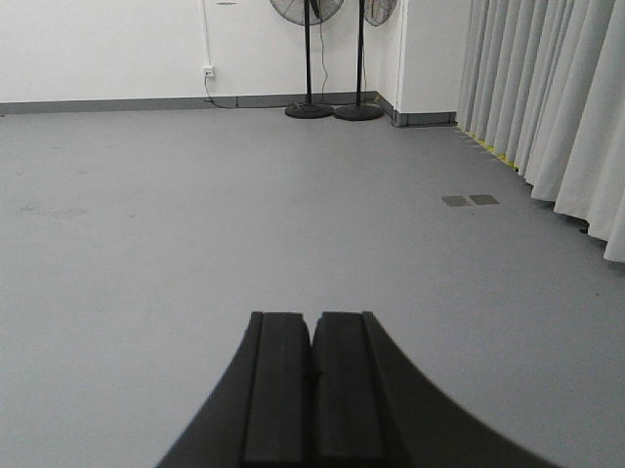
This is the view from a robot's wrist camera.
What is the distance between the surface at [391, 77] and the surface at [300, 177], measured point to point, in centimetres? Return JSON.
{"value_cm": 139}
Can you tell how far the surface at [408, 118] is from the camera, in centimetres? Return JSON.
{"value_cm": 341}
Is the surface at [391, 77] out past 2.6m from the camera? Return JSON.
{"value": true}
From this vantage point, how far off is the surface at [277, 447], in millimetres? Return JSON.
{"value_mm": 88}
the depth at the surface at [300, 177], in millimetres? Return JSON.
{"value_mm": 2628}
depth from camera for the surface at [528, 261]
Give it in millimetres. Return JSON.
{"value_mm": 1829}
